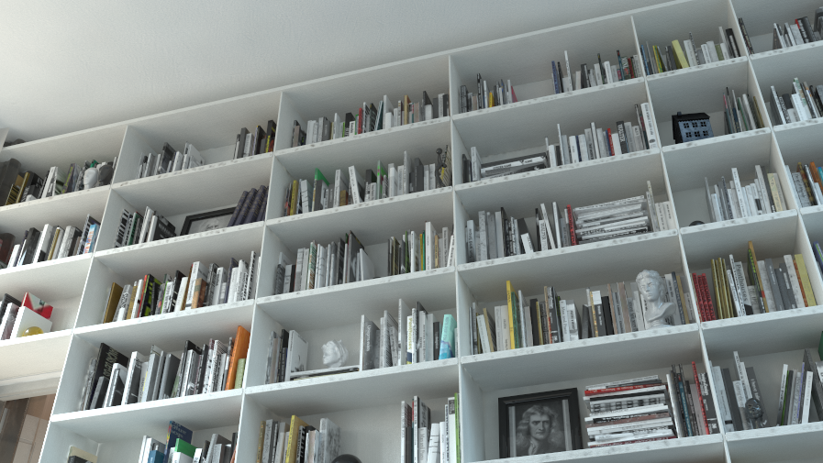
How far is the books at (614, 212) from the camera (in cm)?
327.1
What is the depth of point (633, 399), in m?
2.86
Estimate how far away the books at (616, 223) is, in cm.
325.3
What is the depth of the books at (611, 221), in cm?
326.2
